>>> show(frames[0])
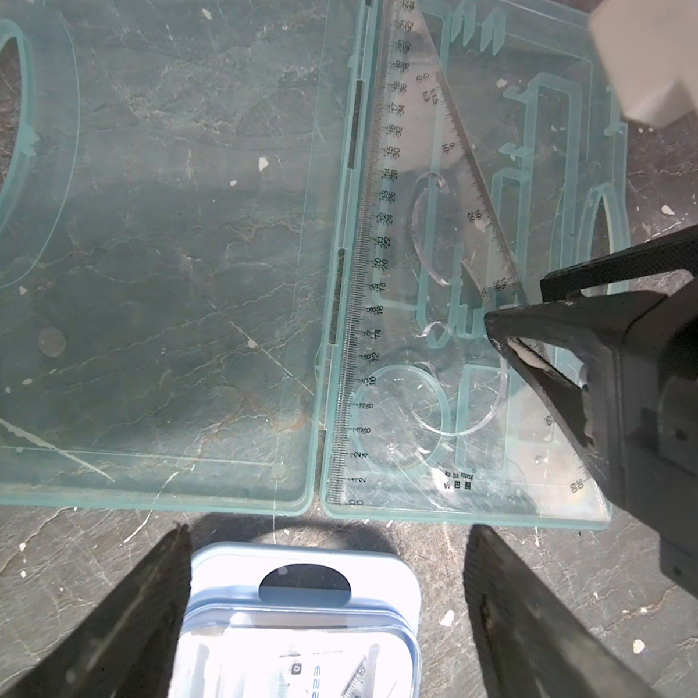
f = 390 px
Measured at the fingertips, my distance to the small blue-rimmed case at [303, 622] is 3.1 inches.
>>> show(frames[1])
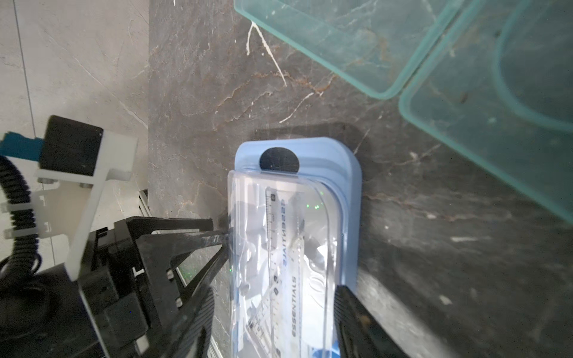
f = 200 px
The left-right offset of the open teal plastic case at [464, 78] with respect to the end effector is 2.7 inches to the right.
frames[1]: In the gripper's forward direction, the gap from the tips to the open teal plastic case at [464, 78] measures 0.8 inches.
